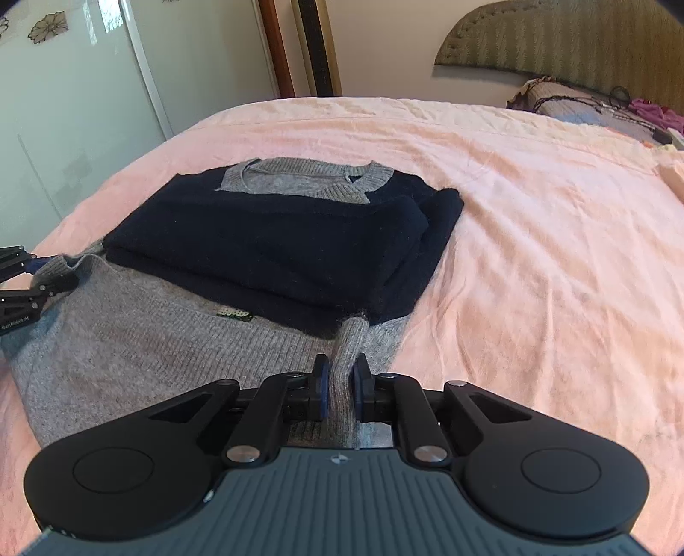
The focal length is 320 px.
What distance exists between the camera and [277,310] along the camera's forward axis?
0.657 feet

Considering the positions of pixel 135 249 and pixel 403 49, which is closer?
pixel 135 249

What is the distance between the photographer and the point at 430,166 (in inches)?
12.60

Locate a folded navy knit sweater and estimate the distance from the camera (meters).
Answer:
(274,240), 0.235 meters

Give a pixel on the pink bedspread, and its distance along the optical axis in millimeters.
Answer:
(535, 223), 231 millimeters

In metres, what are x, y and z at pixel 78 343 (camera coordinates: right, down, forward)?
(-0.226, 0.048, 0.201)

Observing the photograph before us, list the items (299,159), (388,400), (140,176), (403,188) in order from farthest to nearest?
(140,176), (299,159), (403,188), (388,400)

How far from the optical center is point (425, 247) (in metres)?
0.21

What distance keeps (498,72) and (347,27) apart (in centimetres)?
65.7

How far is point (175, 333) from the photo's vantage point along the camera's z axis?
197 mm

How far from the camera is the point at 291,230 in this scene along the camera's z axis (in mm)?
241

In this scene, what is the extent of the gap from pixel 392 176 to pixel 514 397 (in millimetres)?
238

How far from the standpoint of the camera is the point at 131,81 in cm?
64.7

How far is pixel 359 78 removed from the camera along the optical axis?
1192 millimetres

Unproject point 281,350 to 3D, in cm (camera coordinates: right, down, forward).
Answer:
(-3.4, 3.5, 17.5)

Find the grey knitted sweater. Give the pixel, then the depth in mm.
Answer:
(128, 338), 198 mm

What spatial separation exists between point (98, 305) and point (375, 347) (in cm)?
25.0

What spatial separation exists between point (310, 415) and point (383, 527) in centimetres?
5.6

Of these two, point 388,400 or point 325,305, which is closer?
point 388,400

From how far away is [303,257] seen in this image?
21.5 cm

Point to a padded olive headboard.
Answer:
(569, 43)
